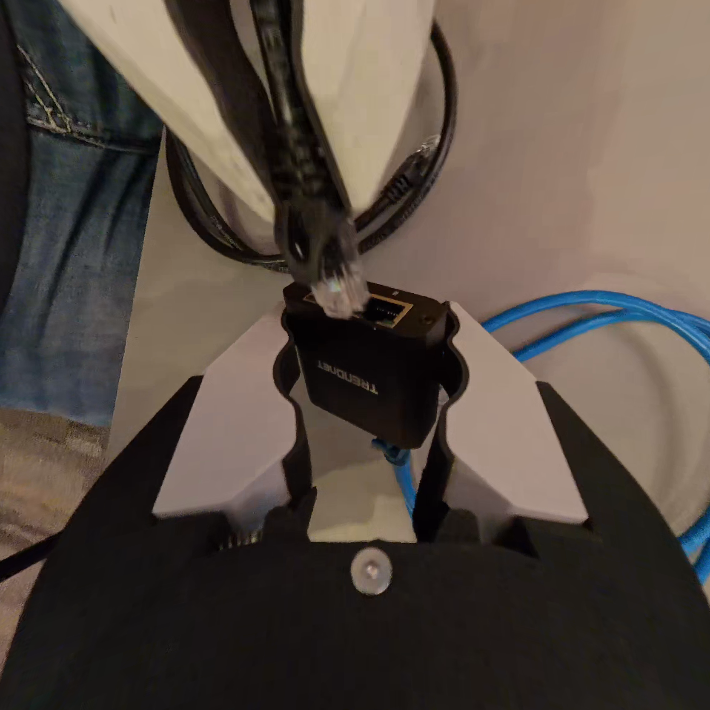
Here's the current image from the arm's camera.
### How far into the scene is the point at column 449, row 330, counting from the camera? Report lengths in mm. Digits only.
116

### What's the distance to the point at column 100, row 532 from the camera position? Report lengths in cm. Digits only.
6.2

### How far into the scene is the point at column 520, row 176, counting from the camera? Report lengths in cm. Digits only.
15.9

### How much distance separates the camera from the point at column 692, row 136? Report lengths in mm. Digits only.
143

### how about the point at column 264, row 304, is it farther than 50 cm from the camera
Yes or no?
No

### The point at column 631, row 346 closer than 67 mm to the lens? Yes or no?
No

